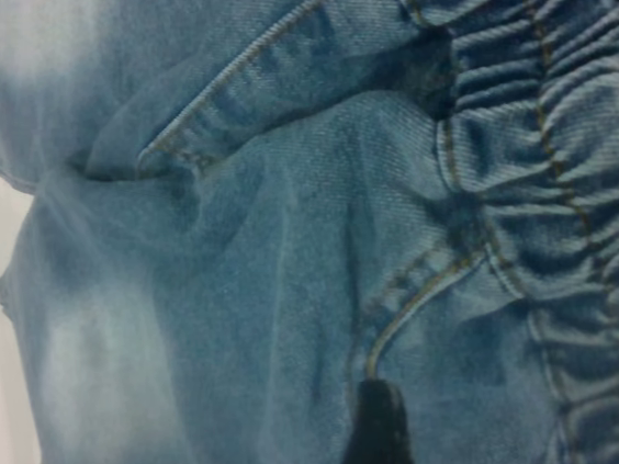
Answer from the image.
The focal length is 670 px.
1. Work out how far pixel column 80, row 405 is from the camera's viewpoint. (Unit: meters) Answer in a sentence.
Relative to the camera, pixel column 80, row 405 sits at a depth of 0.399 meters.
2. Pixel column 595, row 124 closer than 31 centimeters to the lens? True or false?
True.
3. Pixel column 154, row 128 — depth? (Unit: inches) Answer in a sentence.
Along the camera's viewing axis, pixel column 154, row 128 is 11.1 inches out.
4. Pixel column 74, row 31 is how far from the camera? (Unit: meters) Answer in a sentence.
The camera is separated from pixel column 74, row 31 by 0.347 meters.
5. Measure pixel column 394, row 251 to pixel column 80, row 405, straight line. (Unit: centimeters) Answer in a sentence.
Going straight from pixel column 394, row 251 to pixel column 80, row 405 covers 28.9 centimeters.
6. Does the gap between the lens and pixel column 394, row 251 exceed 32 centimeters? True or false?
False.
